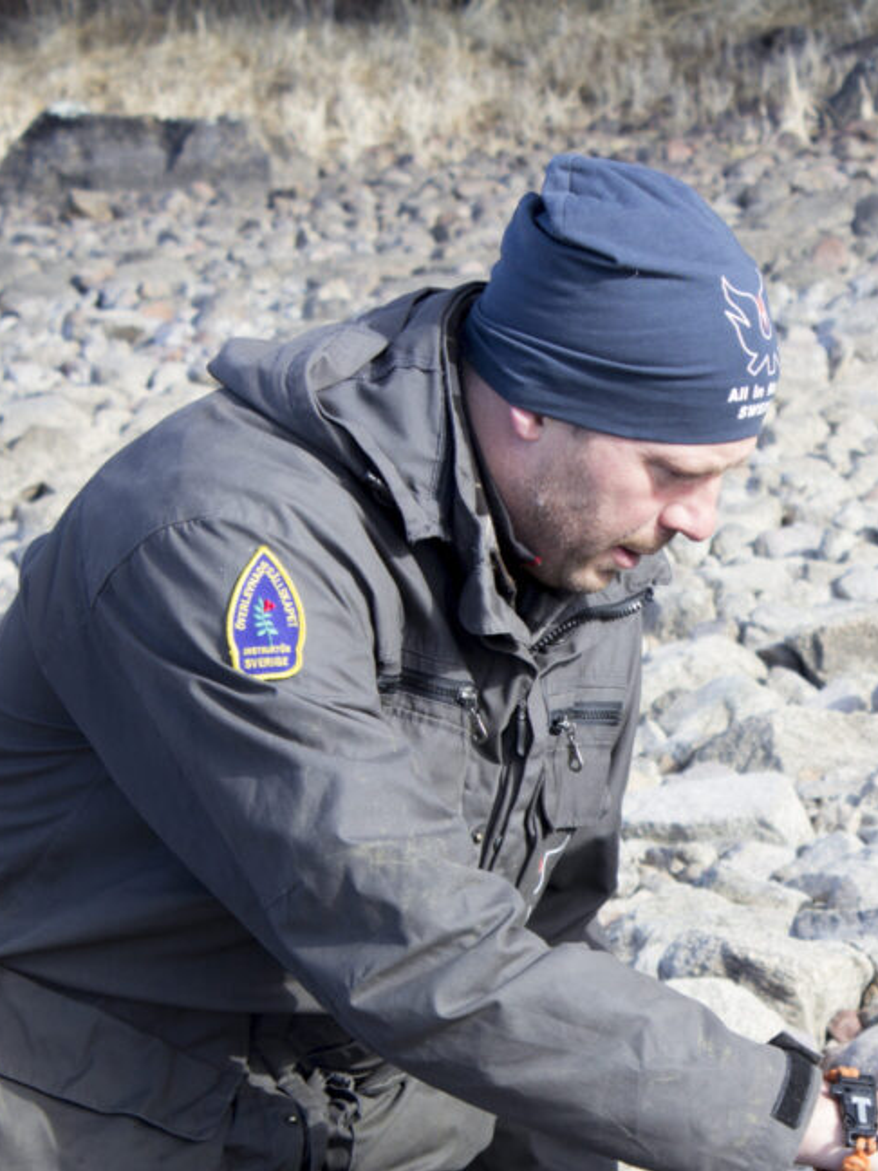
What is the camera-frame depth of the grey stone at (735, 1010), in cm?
357.0
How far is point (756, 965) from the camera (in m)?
3.709
